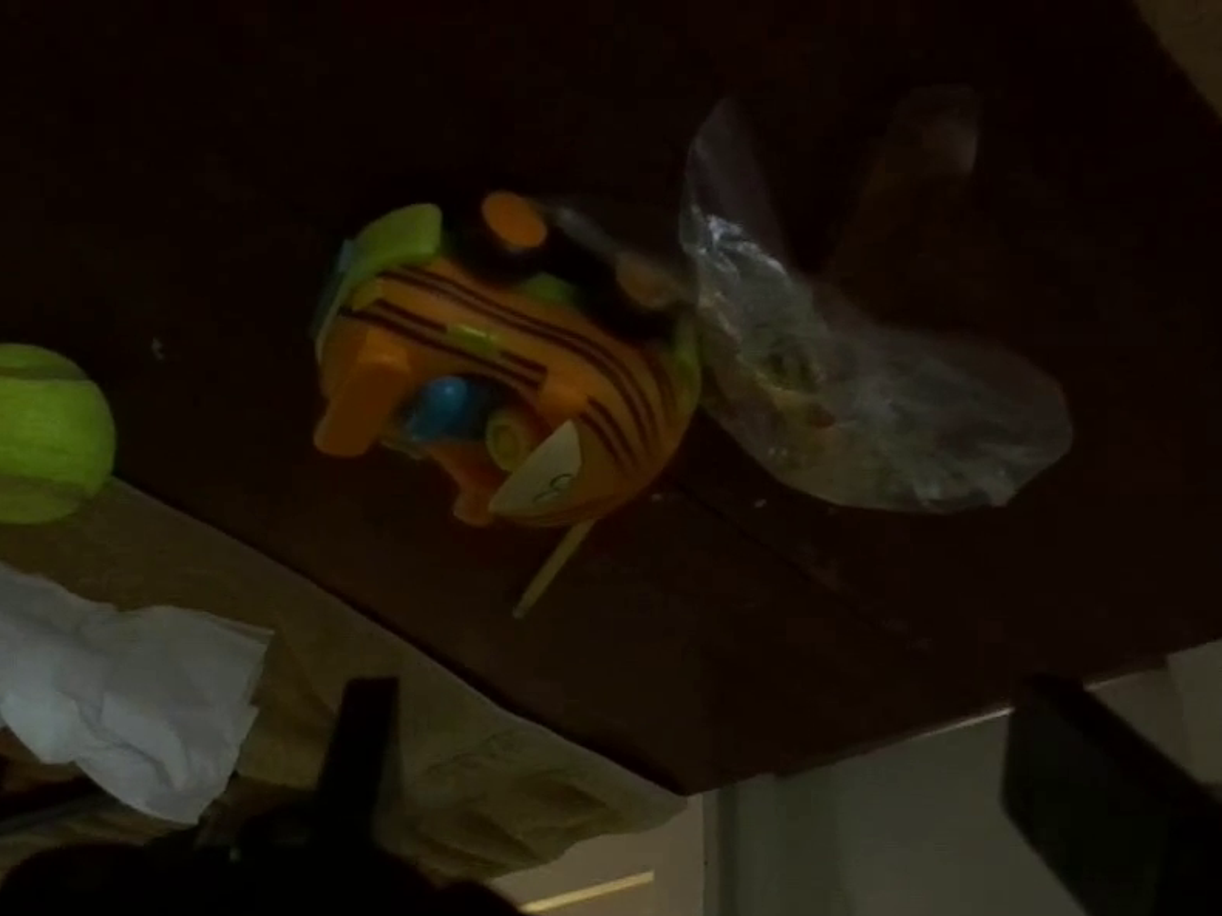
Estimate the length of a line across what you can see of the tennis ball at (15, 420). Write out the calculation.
True span ≈ 6.1 cm
Opposite edges: (15, 343), (15, 524)
Span in the image = 524 − 343 = 181 px
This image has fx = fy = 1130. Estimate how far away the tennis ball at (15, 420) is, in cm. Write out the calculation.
Depth = focal length × true span ÷ span in the image = 1130 × 6.1 ÷ 181 = 38.1 cm
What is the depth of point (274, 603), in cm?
52.0
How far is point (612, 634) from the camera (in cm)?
52.9
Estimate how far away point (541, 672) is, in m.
0.565
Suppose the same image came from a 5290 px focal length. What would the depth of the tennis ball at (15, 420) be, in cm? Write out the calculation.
Depth = focal length × true span ÷ span in the image = 5290 × 6.1 ÷ 181 = 178.3 cm
